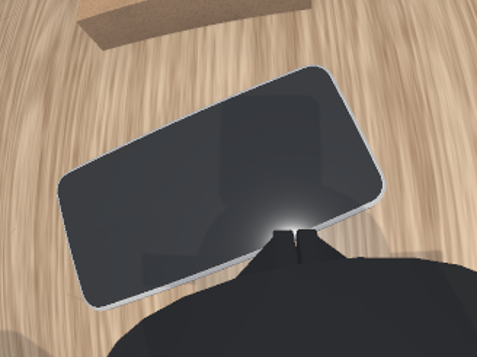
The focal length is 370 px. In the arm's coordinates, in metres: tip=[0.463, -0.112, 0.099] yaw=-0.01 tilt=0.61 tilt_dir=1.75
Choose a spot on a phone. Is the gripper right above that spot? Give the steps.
Phone: pixel (215, 188)
Where the gripper would land, going straight down: (299, 246)
Error right in the image ≈ -0.037 m
Error up in the image ≈ 0.028 m
Image right, in the arm's axes = (cos(yaw), sin(yaw)) = (cos(-0.01), sin(-0.01)) = (1.000, -0.010)
Image up, in the arm's axes = (-sin(yaw), cos(yaw)) = (0.010, 1.000)
Move = error right × image right + error up × image up = -0.037 × (1.000, -0.010) + 0.028 × (0.010, 1.000) = (-0.037, 0.028) m
Target = tip + move = (0.463, -0.112) + (-0.037, 0.028) = (0.426, -0.084) m
Length of the move = √((-0.037)² + 0.028²) = 0.046 m
Lined up (within 0.02 m)? 0.046 ≥ 0.02, so no
